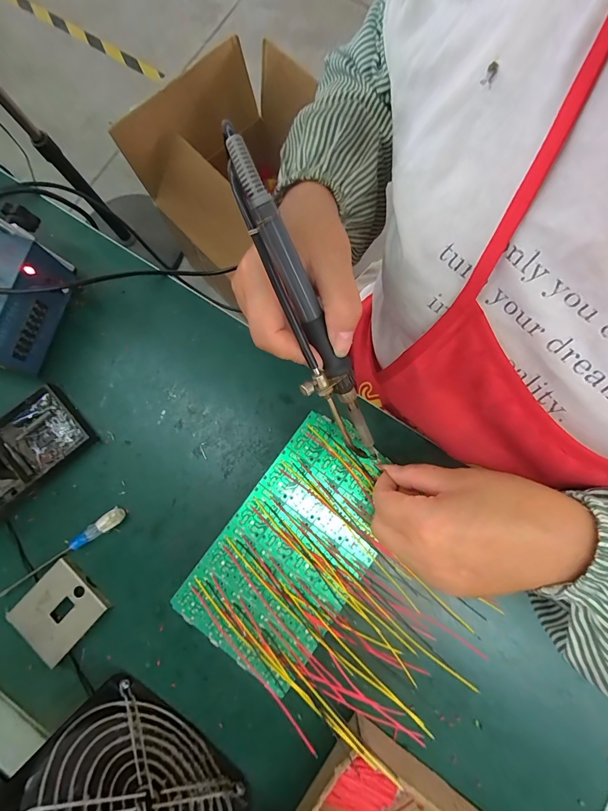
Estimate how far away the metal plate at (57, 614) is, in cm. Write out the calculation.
Edges: (87, 580), (26, 642)
Actual size parallel to the image plane ~ 7.8 cm
Size in the image = sqrt((87 - 26)**2 + (642 - 580)**2) = 87 px
Focal length ~ 350 px
Depth = focal length * actual size / size in the image = 350 * 7.8 / 87 = 31.4 cm
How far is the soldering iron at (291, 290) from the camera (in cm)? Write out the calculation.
Edges: (242, 138), (353, 453)
Actual size parallel to the image plane ~ 19.8 cm
Size in the image = sqrt((353 - 242)**2 + (453 - 138)**2) = 334 px
Depth = focal length * actual size / size in the image = 350 * 19.8 / 334 = 20.7 cm
